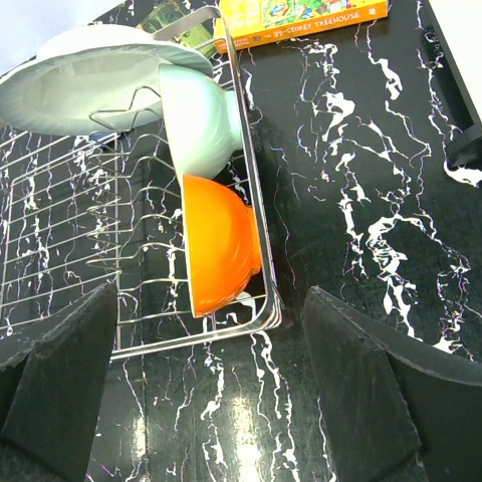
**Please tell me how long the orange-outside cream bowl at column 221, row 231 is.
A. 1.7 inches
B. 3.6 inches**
B. 3.6 inches

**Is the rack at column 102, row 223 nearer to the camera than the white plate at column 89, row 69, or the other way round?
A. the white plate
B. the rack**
A. the white plate

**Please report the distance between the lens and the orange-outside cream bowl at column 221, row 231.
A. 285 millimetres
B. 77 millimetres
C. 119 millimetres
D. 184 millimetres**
A. 285 millimetres

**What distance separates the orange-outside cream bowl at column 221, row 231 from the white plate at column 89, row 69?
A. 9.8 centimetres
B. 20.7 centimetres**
B. 20.7 centimetres

